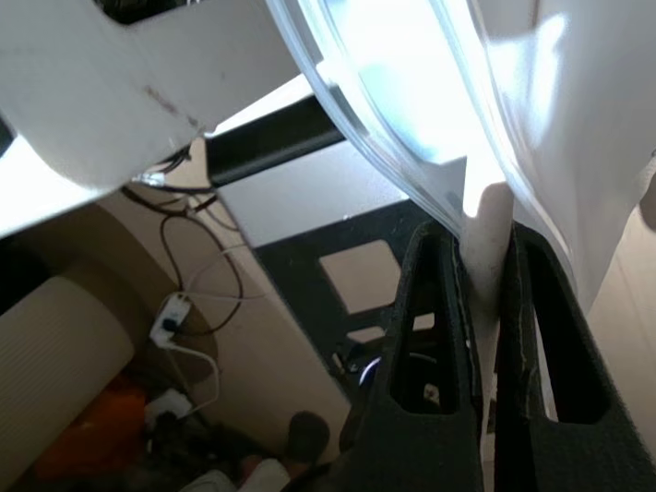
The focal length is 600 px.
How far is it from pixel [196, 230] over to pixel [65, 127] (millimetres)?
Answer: approximately 1346 millimetres
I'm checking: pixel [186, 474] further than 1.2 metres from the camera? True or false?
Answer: true
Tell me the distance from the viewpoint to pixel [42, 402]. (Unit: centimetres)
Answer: approximately 142.7 centimetres
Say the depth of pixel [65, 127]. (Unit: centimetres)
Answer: approximately 17.8 centimetres
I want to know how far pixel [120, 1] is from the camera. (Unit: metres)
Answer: approximately 0.384 metres
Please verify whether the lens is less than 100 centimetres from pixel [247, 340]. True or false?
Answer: false
